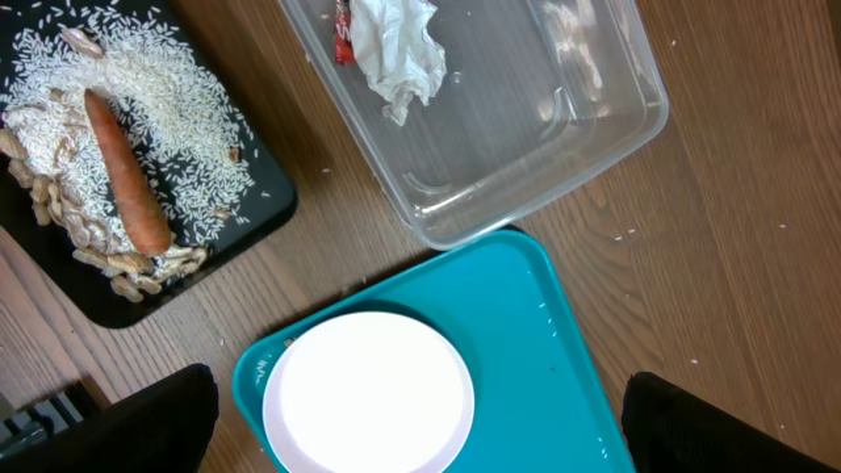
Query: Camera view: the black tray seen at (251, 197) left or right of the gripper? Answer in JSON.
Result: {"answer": "left"}
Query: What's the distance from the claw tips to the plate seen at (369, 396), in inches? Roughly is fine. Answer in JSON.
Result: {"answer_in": 12}
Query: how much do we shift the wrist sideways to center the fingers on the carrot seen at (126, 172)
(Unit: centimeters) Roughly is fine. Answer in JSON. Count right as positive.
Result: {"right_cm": -22}
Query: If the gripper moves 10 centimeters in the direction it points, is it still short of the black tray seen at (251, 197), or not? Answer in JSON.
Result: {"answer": true}
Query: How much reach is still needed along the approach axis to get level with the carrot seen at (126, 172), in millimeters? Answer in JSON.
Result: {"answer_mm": 227}
